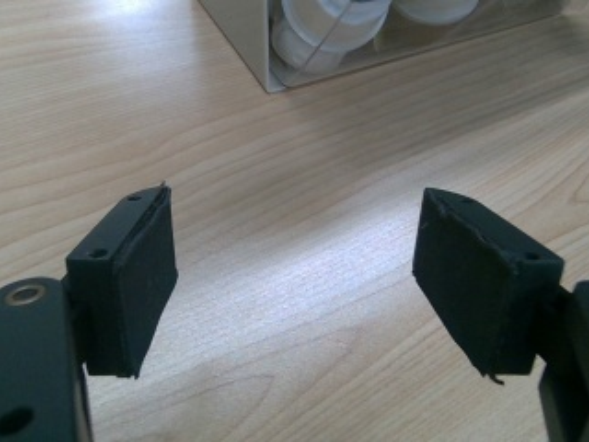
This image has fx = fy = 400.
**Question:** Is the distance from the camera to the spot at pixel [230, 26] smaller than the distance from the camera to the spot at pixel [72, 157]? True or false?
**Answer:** False

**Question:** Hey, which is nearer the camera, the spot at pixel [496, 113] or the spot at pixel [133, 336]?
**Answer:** spot at pixel [133, 336]

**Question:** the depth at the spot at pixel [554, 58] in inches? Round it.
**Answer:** 11

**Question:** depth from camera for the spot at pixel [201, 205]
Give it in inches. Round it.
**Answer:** 7

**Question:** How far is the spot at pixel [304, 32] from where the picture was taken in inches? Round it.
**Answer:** 7

